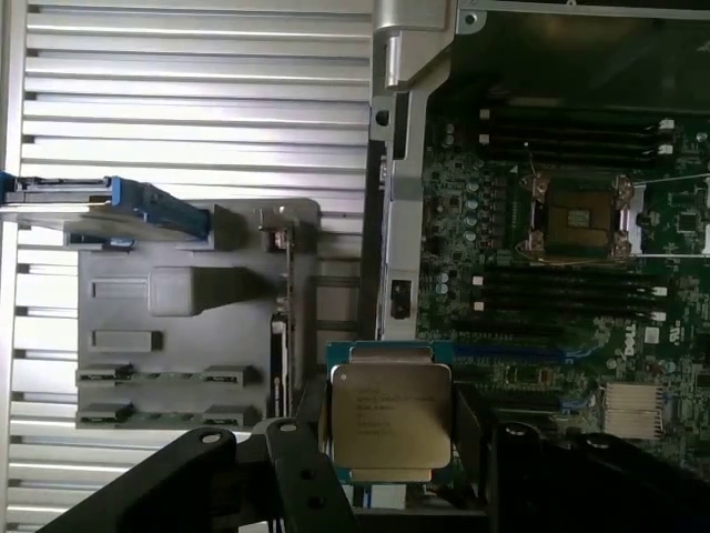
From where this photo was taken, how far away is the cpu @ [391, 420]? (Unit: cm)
14.3 cm

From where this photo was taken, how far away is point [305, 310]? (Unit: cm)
39.2 cm

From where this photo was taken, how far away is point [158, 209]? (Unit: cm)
27.0 cm

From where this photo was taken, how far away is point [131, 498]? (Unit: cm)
7.7 cm

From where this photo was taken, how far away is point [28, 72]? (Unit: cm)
40.3 cm

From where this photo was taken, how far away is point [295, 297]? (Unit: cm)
39.2 cm

